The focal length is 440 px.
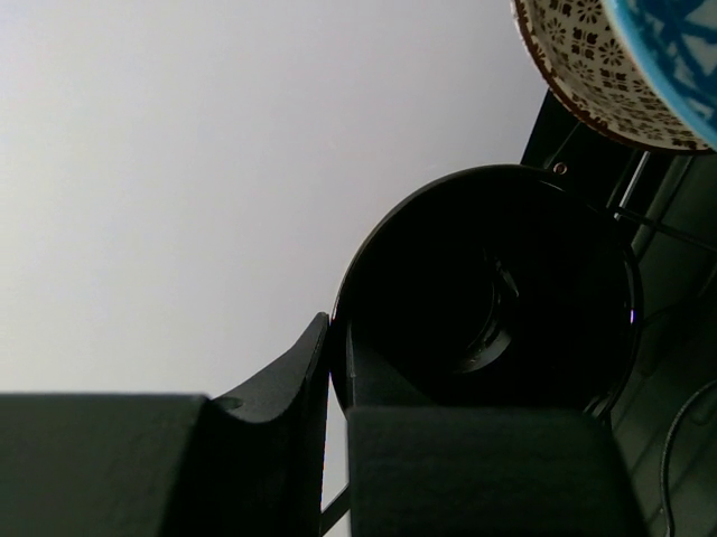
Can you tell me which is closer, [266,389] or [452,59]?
[266,389]

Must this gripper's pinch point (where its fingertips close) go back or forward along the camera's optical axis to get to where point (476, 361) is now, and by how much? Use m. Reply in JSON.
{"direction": "forward", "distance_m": 0.021}

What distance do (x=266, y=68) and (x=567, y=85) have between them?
16.1cm

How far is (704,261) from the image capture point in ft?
0.566

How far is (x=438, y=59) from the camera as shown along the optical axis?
0.227m

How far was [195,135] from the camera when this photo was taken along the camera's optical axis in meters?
0.240

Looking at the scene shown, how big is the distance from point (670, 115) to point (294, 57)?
0.171 m

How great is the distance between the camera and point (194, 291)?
0.275 m

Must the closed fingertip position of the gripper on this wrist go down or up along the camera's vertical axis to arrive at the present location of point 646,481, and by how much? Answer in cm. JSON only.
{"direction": "down", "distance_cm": 7.0}

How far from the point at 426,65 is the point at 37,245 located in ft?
0.820

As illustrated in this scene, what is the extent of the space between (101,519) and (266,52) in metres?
0.237

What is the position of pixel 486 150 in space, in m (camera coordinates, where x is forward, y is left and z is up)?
(0.244, -0.073, 0.068)

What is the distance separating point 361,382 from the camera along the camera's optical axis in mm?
89

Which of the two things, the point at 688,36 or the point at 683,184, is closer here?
the point at 688,36

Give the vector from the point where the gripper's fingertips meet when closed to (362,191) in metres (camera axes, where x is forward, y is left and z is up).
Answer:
(0.103, -0.009, 0.063)

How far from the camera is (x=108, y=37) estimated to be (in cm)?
22.2

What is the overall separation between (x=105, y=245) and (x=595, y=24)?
270 mm

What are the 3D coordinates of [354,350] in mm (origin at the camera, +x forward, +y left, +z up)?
(108, 1, -20)

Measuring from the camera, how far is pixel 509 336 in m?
0.169

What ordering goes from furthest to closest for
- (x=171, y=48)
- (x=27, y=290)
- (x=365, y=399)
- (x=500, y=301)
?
(x=27, y=290)
(x=171, y=48)
(x=500, y=301)
(x=365, y=399)

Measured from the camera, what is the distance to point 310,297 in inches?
10.90

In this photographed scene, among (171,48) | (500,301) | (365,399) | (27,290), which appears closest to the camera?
(365,399)

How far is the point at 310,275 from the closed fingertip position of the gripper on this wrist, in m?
0.125

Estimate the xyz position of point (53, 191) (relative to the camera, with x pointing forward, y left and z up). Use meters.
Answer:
(0.251, 0.176, 0.046)

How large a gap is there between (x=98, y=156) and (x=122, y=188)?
0.021 m

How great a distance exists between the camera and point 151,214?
256mm

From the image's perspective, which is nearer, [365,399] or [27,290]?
[365,399]
